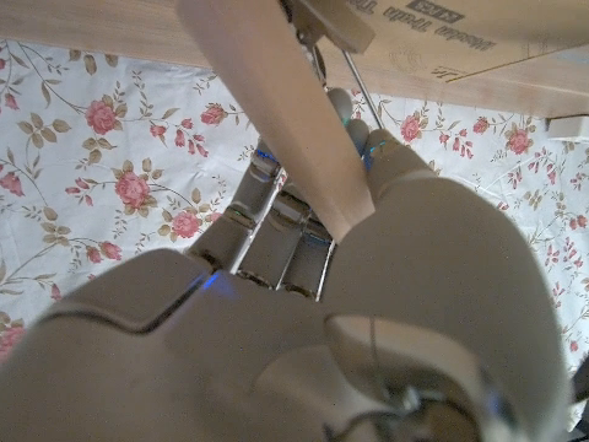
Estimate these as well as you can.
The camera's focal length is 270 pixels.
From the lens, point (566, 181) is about 70.7 cm away.
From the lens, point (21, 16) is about 34.4 cm away.
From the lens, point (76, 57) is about 46.4 cm away.
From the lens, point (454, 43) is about 16.9 cm away.
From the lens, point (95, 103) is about 48.0 cm away.
